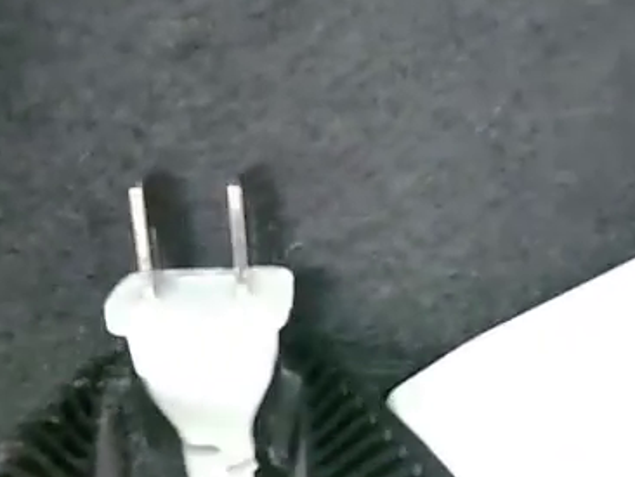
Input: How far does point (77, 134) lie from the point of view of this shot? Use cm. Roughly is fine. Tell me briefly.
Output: The distance from the camera to point (77, 134) is 10 cm.
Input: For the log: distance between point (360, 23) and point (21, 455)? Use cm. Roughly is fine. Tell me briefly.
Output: The distance of point (360, 23) from point (21, 455) is about 7 cm.
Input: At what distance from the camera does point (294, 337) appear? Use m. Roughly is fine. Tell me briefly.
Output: Point (294, 337) is at a depth of 0.11 m.
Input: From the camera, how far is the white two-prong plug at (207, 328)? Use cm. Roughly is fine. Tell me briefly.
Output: From the lens, the white two-prong plug at (207, 328) is about 10 cm away.
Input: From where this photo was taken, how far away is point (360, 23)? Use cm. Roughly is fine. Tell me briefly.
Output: Measured from the camera, point (360, 23) is 10 cm away.
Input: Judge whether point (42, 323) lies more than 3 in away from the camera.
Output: yes
